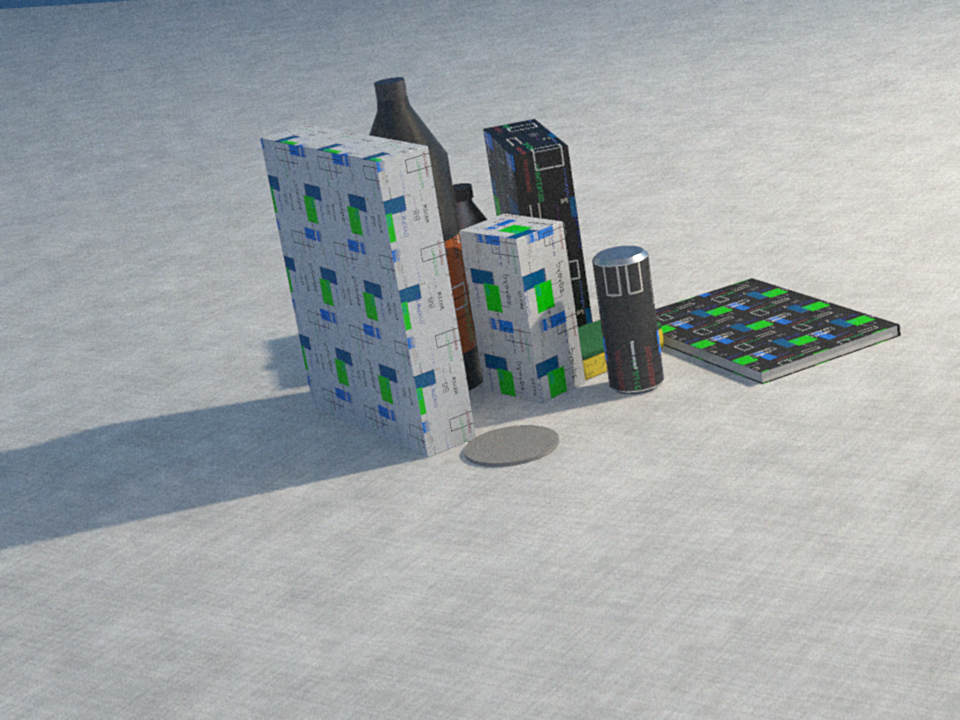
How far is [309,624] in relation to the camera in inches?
54.38

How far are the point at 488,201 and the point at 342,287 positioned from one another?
2.767 ft

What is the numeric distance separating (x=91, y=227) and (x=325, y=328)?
42.74 inches

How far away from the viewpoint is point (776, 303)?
188.0 cm

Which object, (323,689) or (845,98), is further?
(845,98)

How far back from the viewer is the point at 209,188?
286.5cm

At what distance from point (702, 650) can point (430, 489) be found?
401 mm

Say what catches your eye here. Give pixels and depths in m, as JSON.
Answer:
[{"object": "box", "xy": [522, 306], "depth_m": 1.719}, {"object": "can", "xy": [628, 319], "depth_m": 1.703}]

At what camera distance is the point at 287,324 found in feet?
6.946

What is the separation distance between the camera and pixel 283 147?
5.609 ft

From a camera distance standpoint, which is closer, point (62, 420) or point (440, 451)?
point (440, 451)

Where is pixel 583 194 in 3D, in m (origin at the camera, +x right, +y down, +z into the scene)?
(0.140, -0.224, 2.472)

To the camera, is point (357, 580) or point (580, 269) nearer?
point (357, 580)

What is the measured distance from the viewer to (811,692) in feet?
3.869

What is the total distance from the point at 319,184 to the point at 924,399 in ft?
1.890

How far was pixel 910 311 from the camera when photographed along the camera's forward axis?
72.17 inches

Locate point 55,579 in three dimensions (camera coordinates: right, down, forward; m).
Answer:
(-0.356, 0.184, 1.533)

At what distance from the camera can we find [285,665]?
1.325 meters
